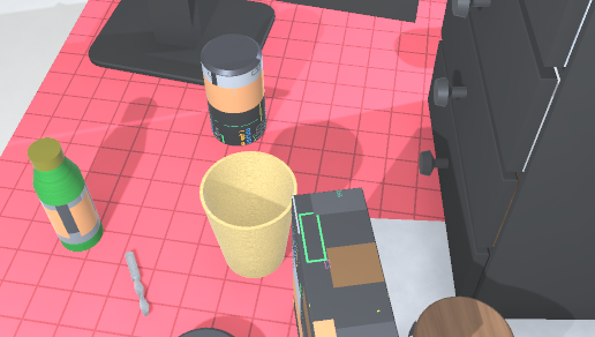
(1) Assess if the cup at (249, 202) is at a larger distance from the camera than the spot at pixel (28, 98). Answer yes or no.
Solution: No
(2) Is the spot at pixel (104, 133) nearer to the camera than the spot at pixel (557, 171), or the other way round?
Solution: Looks like the spot at pixel (557, 171).
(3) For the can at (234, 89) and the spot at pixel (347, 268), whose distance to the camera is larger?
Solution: Looks like the can at (234, 89).
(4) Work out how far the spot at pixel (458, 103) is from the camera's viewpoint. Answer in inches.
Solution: It's 26.8 inches away.
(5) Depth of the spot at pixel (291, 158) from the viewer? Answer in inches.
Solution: 31.9 inches or so.
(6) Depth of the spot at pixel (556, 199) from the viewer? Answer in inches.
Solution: Its depth is about 20.7 inches.
